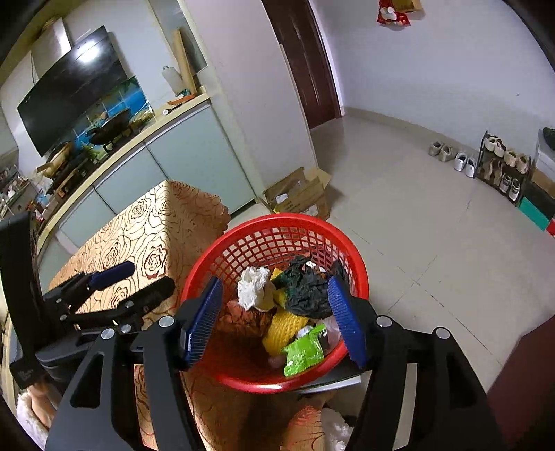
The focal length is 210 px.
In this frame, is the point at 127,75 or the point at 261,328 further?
the point at 127,75

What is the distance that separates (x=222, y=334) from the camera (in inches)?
9.39

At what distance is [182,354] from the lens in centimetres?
6.4

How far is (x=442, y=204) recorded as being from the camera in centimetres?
92.2

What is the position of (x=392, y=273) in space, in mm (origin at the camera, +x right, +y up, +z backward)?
(507, -197, -813)

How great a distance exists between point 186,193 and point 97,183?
0.729m

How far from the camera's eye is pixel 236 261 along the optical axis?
296mm

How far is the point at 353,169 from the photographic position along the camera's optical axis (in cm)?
134.0

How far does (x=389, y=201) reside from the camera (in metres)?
1.071

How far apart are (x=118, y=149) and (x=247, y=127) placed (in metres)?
0.687

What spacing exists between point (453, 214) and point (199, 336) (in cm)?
126.1

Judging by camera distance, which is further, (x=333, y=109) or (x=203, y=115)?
(x=333, y=109)

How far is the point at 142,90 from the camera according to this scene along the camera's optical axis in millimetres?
1035

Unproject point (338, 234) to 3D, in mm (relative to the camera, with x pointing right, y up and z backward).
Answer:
(67, -7, -222)

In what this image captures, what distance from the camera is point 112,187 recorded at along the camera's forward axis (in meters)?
0.850

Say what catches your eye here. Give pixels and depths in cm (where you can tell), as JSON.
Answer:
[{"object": "yellow foam net", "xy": [284, 324]}, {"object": "basket", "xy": [274, 298], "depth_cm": 26.3}, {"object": "green wrapper", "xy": [304, 352], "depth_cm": 18.5}, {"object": "black plastic bag", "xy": [307, 291], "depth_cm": 21.7}, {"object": "crumpled white tissue", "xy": [253, 286], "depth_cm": 21.7}]

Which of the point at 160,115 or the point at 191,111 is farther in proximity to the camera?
the point at 160,115

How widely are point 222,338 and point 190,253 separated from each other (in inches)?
6.83
